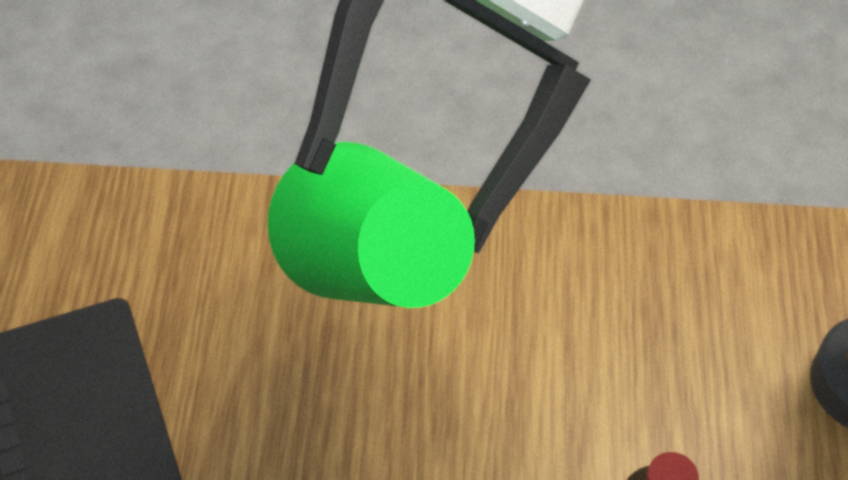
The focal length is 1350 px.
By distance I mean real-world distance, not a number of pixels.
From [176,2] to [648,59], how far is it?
0.882 metres

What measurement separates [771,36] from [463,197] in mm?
1567

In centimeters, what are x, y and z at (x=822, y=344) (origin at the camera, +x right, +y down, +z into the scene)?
(28.8, 7.5, 97.1)

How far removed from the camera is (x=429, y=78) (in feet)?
7.925

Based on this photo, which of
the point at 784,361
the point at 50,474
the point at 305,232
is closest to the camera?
the point at 305,232

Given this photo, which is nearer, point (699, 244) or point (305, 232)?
point (305, 232)

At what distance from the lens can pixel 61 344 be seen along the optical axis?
986 mm

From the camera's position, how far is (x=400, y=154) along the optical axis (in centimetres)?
231.5

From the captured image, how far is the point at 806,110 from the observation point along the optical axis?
7.819 ft

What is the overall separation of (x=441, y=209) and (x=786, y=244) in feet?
1.671

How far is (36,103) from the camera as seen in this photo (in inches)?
93.33

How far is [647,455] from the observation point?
3.130 ft

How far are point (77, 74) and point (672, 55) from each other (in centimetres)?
107.6

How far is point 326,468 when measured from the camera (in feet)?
3.101

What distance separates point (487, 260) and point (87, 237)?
1.031 feet

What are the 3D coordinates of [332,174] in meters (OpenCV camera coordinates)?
(-0.045, -0.033, 0.668)

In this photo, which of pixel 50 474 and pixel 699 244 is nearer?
pixel 50 474

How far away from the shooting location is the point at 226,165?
7.535 feet

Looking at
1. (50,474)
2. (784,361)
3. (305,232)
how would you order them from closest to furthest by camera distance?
(305,232)
(50,474)
(784,361)

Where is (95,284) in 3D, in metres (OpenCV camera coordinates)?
(-0.252, 0.034, 1.031)

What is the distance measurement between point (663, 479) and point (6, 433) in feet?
1.505

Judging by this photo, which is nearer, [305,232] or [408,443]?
[305,232]

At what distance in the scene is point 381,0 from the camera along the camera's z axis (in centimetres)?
65.0
